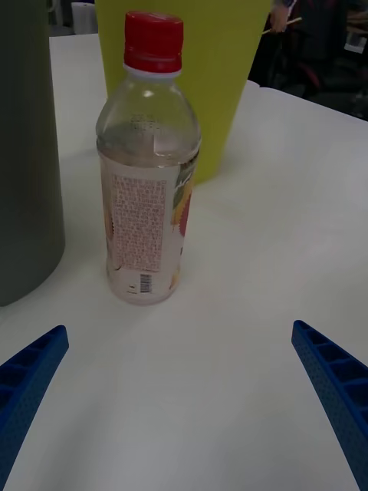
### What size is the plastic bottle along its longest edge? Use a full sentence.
The real-world length of the plastic bottle comes to approximately 207 mm.

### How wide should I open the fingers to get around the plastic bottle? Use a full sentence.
The plastic bottle has a width of 61 mm.

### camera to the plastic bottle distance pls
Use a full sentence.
Looking through the camera, the plastic bottle is about 177 mm away.

